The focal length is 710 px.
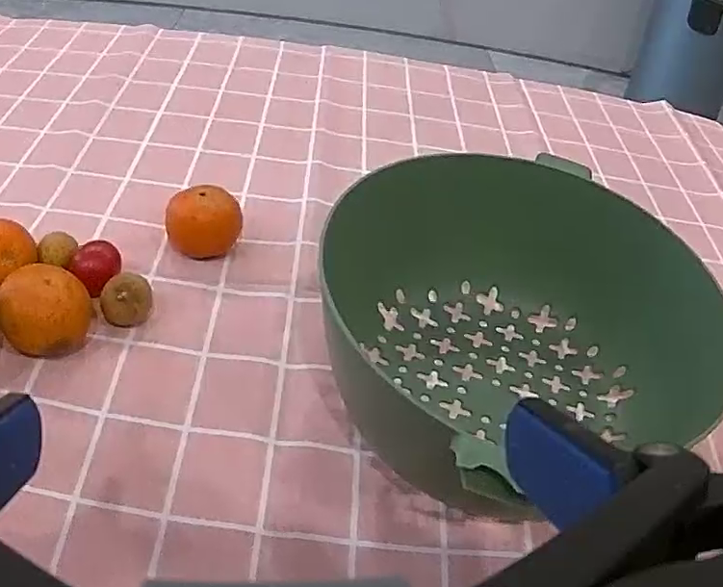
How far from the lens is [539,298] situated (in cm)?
40.3

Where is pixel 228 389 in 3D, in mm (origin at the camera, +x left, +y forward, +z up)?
(62, 337, -46)

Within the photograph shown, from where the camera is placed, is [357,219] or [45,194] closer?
[357,219]

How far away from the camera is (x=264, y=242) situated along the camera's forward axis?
0.420 meters

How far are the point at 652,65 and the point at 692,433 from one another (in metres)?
1.506

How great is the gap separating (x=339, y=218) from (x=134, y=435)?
134 mm

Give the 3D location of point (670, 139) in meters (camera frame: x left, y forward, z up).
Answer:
(-0.295, 0.627, 0.139)

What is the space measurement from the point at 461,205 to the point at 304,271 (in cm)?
9.5

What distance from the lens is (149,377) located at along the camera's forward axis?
0.333m

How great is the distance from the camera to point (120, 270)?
0.368 meters

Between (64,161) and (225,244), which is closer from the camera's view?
(225,244)

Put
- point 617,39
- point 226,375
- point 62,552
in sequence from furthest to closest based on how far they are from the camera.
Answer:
point 617,39, point 226,375, point 62,552

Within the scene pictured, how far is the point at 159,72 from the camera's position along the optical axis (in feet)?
1.870

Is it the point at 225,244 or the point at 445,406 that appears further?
the point at 225,244

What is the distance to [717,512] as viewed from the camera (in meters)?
0.083

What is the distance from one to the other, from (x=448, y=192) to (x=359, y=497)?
16.4cm

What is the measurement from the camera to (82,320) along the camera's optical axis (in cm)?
32.2

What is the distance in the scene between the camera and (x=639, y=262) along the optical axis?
1.185 feet

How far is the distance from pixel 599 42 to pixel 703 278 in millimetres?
1650

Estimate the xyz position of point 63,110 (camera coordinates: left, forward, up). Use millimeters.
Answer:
(226, 505, 139)

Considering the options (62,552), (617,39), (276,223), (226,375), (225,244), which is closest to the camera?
(62,552)

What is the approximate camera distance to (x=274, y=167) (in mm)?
482

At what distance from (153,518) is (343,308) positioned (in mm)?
130
